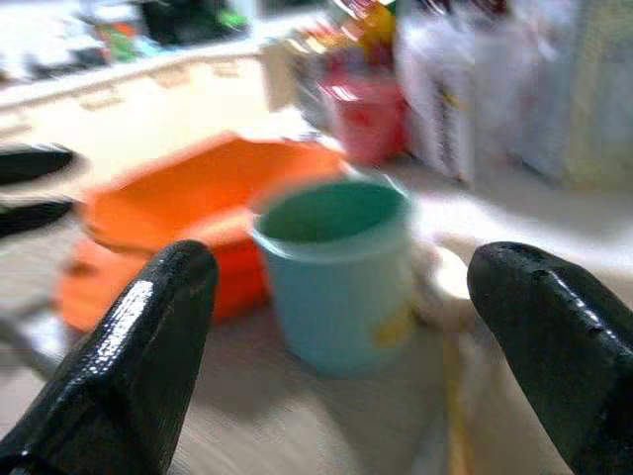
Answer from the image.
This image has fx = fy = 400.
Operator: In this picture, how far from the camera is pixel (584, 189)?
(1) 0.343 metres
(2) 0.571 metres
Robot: 1
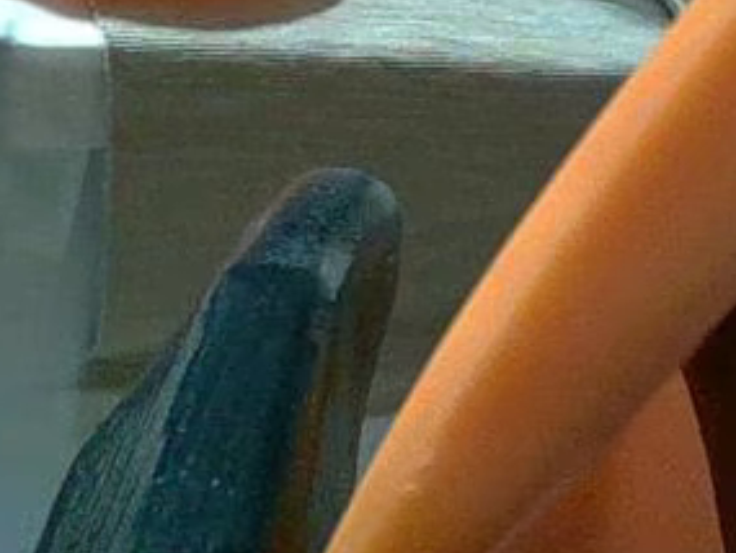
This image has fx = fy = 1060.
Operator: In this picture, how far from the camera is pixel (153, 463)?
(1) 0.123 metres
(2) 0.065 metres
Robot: 2
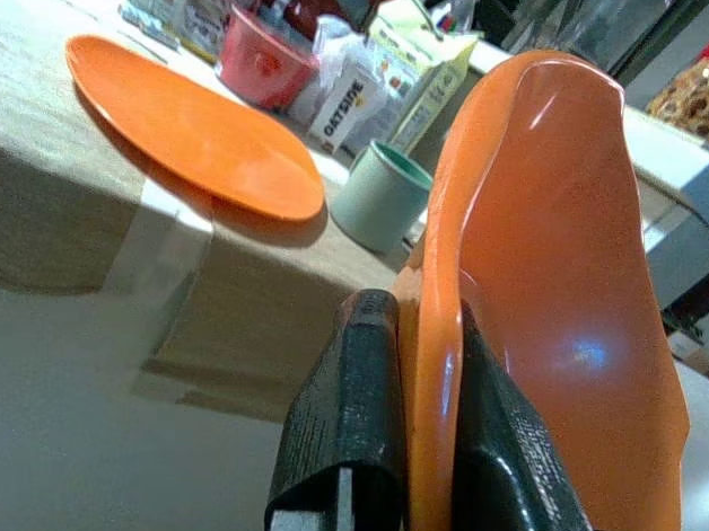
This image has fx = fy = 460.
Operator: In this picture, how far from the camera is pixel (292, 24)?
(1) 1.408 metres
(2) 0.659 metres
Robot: 2
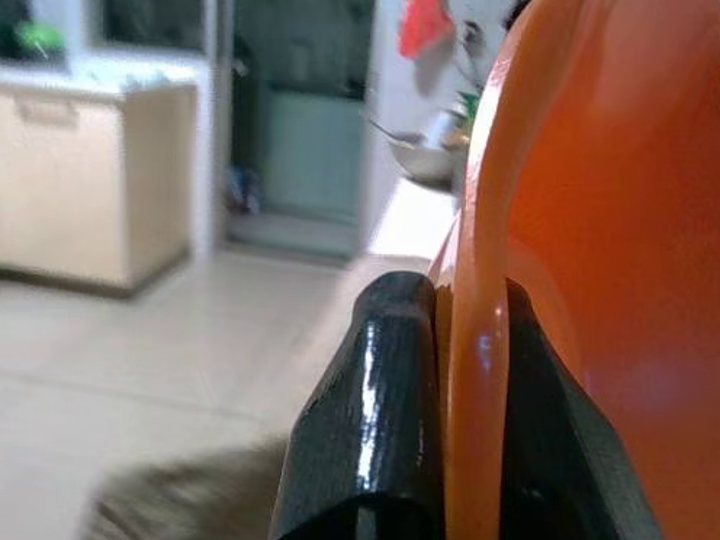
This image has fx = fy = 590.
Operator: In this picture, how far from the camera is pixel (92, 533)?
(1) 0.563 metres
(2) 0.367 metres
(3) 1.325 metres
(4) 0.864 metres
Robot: 2
